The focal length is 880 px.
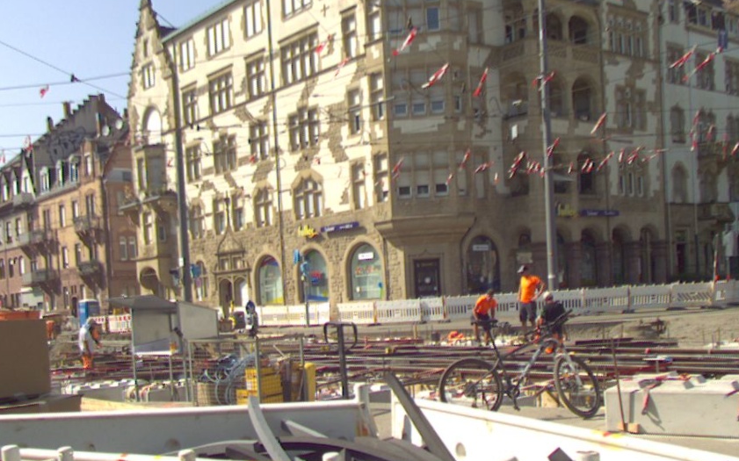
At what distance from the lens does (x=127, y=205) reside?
60.0 m

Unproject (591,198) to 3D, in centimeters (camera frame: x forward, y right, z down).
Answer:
(4649, 1131, -151)

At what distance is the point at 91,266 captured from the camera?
2713 inches

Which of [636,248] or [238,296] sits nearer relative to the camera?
[636,248]

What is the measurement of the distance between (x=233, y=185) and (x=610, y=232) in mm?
21542

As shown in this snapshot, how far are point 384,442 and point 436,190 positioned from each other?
33.3 metres

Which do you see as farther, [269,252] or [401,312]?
[269,252]

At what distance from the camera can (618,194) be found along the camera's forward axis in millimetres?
46860

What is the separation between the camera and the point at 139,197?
59.3 m

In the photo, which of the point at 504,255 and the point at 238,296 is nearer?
the point at 504,255

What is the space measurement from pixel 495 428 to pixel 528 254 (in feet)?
126

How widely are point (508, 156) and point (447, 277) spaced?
687 cm

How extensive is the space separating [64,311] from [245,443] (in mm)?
70674

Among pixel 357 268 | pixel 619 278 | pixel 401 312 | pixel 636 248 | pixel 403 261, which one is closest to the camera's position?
pixel 401 312

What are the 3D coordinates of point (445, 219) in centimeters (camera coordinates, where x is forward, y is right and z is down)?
(4028, 341, -44)

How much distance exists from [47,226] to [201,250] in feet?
89.8

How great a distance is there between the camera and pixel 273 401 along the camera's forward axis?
1010 centimetres

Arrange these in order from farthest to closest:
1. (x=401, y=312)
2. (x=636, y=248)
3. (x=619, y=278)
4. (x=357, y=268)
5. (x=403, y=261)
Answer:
(x=619, y=278) > (x=636, y=248) > (x=357, y=268) > (x=403, y=261) > (x=401, y=312)

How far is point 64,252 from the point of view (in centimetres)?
7326

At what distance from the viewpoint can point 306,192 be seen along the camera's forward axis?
47496mm

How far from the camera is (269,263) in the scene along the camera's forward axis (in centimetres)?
4964

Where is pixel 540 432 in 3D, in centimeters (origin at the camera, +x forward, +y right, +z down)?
(772, 151, 173)

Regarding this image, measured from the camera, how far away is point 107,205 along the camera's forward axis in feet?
219
